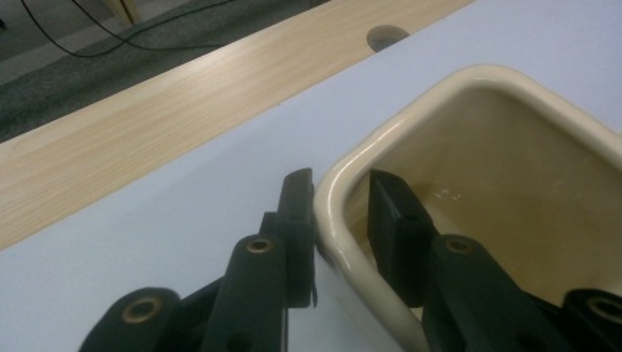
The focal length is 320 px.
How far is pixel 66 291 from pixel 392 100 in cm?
25.5

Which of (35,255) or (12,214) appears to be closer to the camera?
(35,255)

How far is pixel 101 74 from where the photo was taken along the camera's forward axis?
3.666 ft

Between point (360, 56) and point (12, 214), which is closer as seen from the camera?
point (12, 214)

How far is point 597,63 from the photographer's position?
0.302 meters

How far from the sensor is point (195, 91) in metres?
0.278

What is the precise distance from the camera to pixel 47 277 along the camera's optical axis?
0.594 feet

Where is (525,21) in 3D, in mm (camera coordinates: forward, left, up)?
(324, -220, 159)

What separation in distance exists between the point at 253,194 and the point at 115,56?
4.093 feet

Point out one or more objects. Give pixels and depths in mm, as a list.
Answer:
- wooden strip (147, 125): 258 mm
- cup (476, 169): 115 mm

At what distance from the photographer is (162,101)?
0.884 ft

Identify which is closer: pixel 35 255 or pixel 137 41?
pixel 35 255

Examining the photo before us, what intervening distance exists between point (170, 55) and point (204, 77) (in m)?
1.061

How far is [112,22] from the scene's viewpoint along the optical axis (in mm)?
1231

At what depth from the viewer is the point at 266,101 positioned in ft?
0.914

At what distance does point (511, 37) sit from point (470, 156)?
27.6 centimetres

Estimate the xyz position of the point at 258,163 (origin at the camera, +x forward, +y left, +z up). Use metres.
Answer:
(0.226, 0.037, 0.009)

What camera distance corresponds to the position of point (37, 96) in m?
1.055
